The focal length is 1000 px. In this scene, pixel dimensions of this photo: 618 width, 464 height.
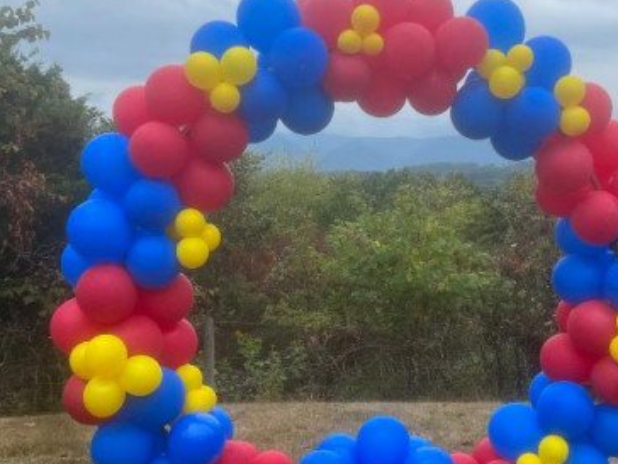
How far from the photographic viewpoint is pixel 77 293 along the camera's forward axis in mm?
5320

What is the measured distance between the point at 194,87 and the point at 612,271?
2561 mm

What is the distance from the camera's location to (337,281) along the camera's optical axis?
14.4m

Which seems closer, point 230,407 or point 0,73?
point 230,407

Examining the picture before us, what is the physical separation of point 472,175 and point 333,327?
40.4ft

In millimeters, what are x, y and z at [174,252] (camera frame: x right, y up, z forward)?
(-725, -109, 5414)

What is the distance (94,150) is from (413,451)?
2486mm

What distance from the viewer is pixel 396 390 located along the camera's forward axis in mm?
12534

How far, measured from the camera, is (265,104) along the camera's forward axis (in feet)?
17.7

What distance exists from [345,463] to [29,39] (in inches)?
400

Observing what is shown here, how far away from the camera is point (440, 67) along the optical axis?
5.47m

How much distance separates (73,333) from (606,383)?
2958 mm

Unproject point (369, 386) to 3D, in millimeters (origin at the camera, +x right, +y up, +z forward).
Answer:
(764, -1950, 12559)

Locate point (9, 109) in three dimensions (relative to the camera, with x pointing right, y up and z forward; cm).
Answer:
(-400, 164, 1355)

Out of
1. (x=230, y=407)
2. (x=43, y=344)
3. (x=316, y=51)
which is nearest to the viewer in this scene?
(x=316, y=51)

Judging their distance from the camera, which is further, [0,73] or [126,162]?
[0,73]

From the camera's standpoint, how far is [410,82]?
5.52m

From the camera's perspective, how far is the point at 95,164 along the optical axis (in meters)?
5.44

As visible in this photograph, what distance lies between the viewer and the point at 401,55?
533 centimetres

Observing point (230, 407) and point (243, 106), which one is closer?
point (243, 106)

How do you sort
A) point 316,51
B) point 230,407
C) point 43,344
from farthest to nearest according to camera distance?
point 43,344
point 230,407
point 316,51

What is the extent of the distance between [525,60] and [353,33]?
963 millimetres

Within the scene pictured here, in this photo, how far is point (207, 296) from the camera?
48.8 feet
